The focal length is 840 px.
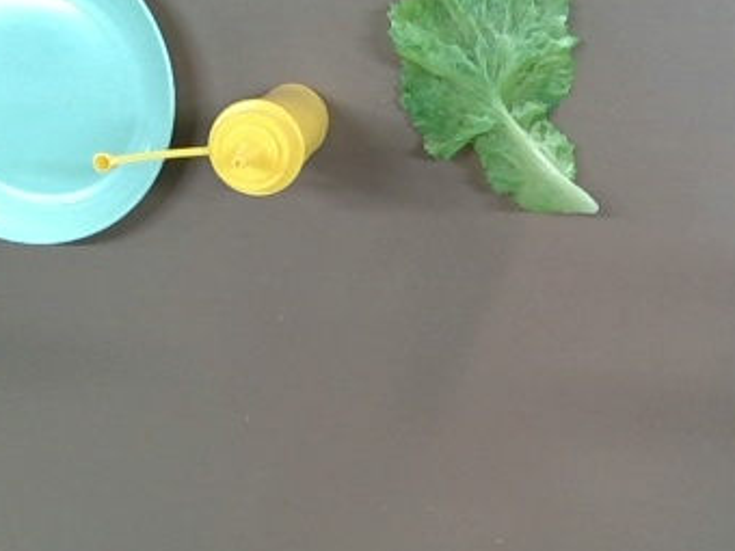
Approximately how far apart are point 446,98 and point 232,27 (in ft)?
0.470

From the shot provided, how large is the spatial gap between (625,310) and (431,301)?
13.4cm

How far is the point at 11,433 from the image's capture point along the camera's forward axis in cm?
63.2

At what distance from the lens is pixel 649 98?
53.1 centimetres

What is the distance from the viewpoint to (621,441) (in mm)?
596

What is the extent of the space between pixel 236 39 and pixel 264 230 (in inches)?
4.90

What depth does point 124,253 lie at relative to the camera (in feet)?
1.925

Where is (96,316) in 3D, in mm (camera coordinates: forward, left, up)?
(601, 193, -30)

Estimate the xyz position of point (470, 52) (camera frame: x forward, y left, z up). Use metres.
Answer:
(0.515, -0.063, 0.136)

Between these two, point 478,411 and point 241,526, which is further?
point 241,526

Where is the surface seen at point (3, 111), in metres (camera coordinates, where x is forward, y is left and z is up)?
(0.560, 0.239, 0.108)

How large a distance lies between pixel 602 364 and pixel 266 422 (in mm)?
245

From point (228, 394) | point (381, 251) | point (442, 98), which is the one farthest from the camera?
point (228, 394)

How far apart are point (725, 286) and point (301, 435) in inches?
12.45

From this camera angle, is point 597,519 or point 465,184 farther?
point 597,519

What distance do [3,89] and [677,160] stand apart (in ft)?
1.450

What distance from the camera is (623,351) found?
57.7 centimetres

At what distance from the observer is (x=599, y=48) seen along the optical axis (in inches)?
20.70

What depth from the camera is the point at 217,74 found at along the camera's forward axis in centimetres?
54.8

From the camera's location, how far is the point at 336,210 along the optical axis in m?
0.567

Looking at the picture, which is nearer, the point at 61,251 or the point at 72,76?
the point at 72,76

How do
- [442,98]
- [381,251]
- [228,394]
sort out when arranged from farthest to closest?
[228,394], [381,251], [442,98]

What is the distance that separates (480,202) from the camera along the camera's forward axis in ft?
1.829
